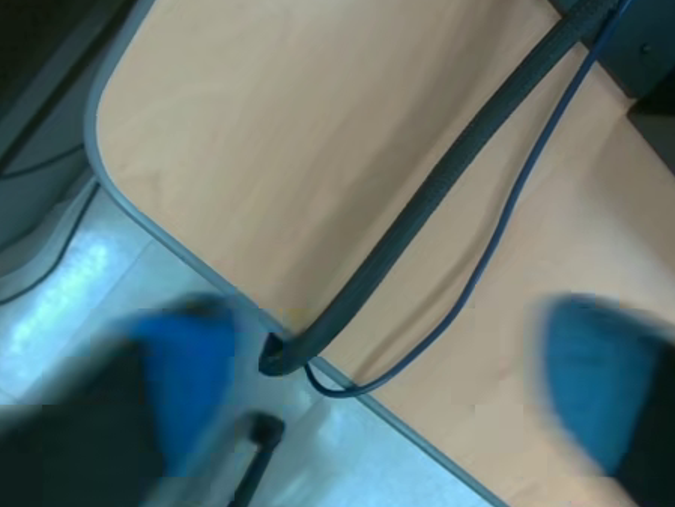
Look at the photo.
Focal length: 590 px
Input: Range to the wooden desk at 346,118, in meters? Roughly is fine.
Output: Roughly 0.34 meters.
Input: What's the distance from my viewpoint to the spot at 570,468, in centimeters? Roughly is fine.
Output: Its depth is about 41 centimeters.
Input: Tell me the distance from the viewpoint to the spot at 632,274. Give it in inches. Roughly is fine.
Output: About 15 inches from the camera.
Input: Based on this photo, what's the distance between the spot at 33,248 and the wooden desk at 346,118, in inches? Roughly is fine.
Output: I get 37 inches.
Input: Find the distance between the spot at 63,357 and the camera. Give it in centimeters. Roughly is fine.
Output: Somewhere near 115 centimeters.
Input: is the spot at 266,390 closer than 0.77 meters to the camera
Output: No
